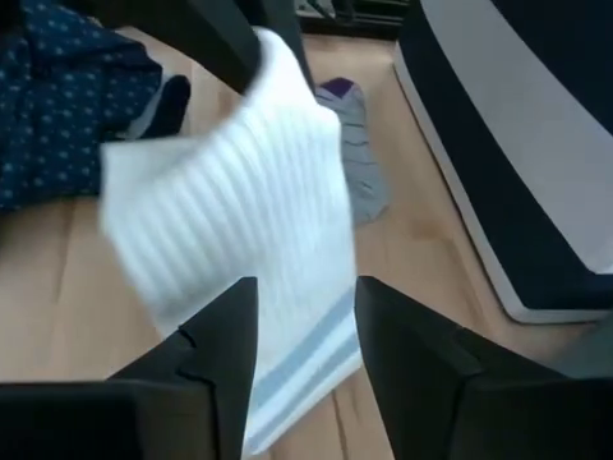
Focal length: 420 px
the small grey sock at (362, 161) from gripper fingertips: 27.9cm
